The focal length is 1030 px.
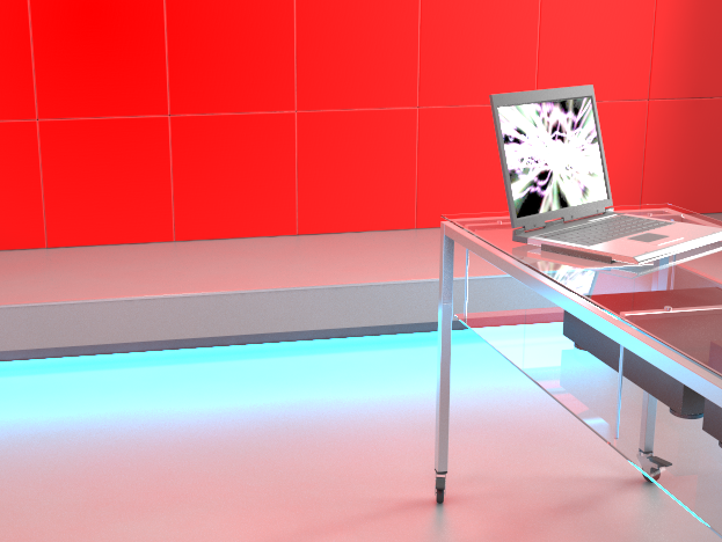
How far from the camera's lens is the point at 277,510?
7.89 ft

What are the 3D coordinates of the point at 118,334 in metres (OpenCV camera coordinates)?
(-0.78, 0.20, 3.27)

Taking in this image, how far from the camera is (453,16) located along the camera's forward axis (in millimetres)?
4121

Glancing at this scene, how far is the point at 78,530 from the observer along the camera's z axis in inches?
89.9

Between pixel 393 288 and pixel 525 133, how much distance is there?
4.79 ft

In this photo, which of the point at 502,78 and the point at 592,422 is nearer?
the point at 592,422

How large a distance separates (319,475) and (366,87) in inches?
77.3

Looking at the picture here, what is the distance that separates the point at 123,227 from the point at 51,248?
0.29m

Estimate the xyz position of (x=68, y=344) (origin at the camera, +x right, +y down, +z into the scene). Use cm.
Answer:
(-94, 24, 324)

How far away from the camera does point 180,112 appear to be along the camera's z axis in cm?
394

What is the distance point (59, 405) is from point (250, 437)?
0.63m

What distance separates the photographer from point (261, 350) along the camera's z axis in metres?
3.54

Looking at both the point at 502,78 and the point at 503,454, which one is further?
the point at 502,78

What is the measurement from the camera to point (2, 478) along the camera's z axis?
2.53 meters

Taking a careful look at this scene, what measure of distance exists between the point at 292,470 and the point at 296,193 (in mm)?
1729

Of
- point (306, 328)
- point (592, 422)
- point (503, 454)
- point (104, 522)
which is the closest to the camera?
point (592, 422)

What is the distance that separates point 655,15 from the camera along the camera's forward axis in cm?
434

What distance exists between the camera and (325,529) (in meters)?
2.32

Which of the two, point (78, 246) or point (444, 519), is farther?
point (78, 246)

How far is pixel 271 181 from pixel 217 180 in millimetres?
219

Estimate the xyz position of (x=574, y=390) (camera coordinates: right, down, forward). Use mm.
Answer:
(374, 212, 1850)

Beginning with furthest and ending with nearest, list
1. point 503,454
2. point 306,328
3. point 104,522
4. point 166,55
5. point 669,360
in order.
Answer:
point 166,55 → point 306,328 → point 503,454 → point 104,522 → point 669,360

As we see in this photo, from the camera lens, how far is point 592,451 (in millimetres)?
2768
